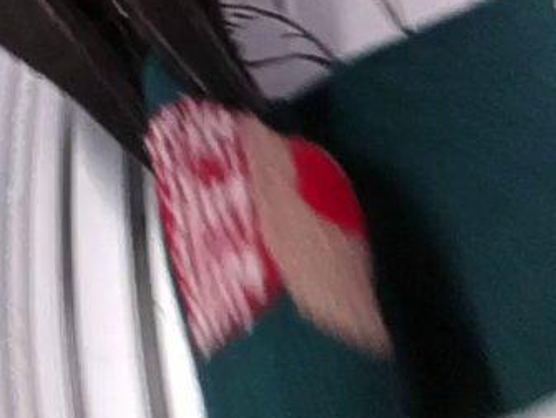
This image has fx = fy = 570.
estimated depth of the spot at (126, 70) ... 4.1 in
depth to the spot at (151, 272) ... 5.7 in
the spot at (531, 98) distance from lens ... 4.1 in
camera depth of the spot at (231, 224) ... 3.3 in
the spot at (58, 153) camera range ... 7.0 in
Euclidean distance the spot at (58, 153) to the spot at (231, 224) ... 4.6 in
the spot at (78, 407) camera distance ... 5.7 in
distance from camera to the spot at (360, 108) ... 4.9 in
